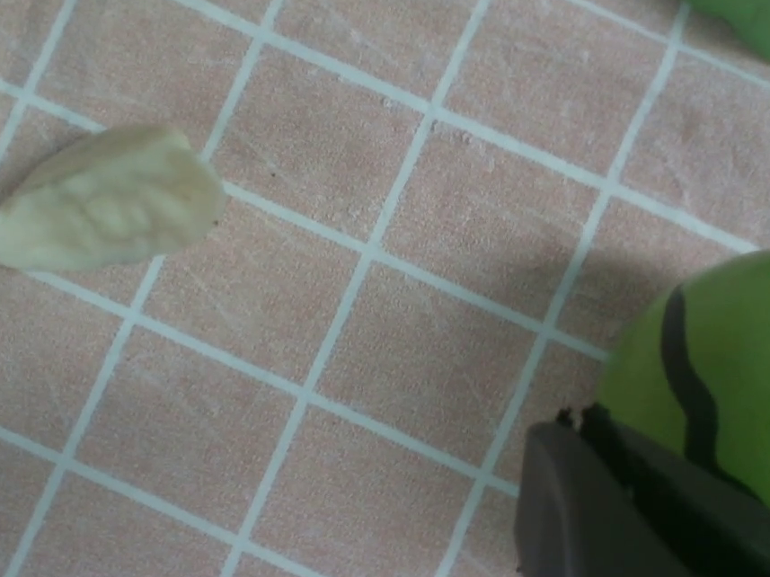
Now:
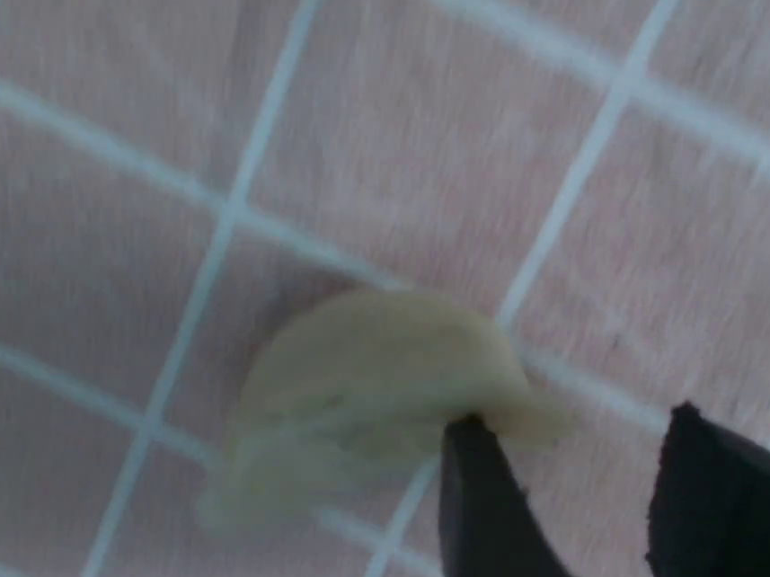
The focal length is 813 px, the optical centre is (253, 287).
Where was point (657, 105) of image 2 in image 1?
[281, 33]
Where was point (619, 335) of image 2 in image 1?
[274, 171]
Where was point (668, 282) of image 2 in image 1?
[299, 139]
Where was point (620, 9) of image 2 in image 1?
out of view
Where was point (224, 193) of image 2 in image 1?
[22, 85]
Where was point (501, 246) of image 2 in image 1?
[199, 118]
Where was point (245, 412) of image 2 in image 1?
[24, 198]
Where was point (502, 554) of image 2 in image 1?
on the gripper
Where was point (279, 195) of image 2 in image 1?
[59, 86]
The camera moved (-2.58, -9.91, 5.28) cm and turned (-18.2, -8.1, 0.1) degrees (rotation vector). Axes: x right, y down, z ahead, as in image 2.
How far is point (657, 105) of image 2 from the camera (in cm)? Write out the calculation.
In image 1: (281, 33)
Lens distortion: small
With the camera's turn undone = (281, 33) rotated by (18.2, 8.1, -0.1) degrees = (413, -302)
Parallax in y = -302 − 105 = -407 px
Pixels from centre = -302 − 287 = -589 px
Depth = (focal length × move down − pixels from centre × move ahead) ÷ parallax = (813 × (-9.91) − (-589) × 5.28) ÷ (-407) = (-8056.83 − (-3109.92)) ÷ (-407) = -4946.91 ÷ (-407) = 12.2 cm
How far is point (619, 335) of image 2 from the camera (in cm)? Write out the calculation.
In image 1: (274, 171)
Lens distortion: small
With the camera's turn undone = (274, 171) rotated by (18.2, 8.1, -0.1) degrees = (399, -120)
Parallax in y = -120 − 335 = -455 px
Pixels from centre = -120 − 287 = -407 px
Depth = (focal length × move down − pixels from centre × move ahead) ÷ parallax = (813 × (-9.91) − (-407) × 5.28) ÷ (-455) = (-8056.83 − (-2148.96)) ÷ (-455) = -5907.87 ÷ (-455) = 13.0 cm
